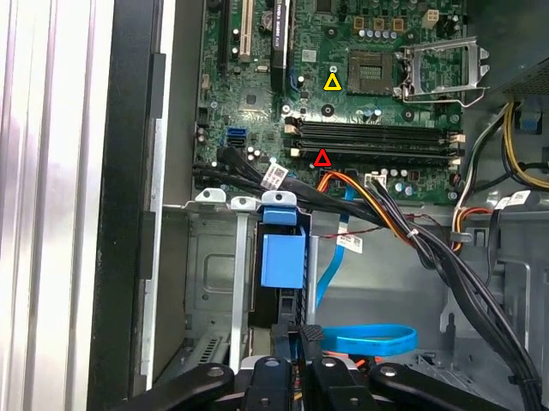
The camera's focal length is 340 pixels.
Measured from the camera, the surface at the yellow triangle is 31.5 cm away.
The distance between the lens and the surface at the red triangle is 30.0 cm.
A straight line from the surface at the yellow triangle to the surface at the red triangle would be 7.5 cm long.
